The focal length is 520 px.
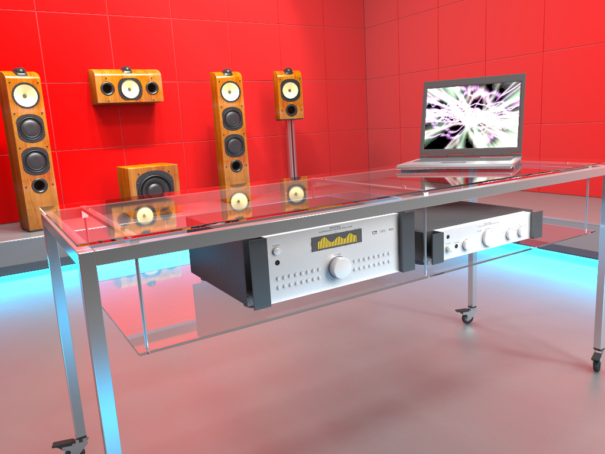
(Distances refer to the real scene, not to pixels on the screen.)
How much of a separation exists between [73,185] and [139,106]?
815mm

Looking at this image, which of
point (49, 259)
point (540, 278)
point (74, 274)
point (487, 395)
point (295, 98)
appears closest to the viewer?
point (49, 259)

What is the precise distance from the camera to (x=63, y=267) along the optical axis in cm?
350

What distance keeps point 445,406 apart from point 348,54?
4.30 metres

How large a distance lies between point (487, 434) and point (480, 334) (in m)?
0.69

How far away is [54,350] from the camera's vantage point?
2.14 meters

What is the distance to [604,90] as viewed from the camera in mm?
3399

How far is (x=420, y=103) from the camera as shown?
479cm

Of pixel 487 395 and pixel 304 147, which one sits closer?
pixel 487 395

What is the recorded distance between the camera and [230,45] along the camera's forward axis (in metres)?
4.57

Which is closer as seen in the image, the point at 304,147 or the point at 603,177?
the point at 603,177

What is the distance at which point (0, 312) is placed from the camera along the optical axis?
105 inches

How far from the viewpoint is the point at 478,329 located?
6.94ft

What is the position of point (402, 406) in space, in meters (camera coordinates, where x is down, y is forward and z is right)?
(0.54, 1.58, 0.30)

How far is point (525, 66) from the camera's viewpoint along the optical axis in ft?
12.6

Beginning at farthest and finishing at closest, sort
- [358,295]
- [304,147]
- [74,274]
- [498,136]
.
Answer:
1. [304,147]
2. [74,274]
3. [498,136]
4. [358,295]

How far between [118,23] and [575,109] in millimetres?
3418

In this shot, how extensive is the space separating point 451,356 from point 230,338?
880 mm

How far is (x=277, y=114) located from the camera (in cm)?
446

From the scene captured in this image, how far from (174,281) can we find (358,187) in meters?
0.52

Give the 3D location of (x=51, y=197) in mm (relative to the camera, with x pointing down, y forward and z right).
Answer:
(-199, 3498, -1678)

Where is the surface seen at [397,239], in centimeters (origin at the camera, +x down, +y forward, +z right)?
(3, 123, 22)

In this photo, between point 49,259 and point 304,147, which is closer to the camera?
point 49,259
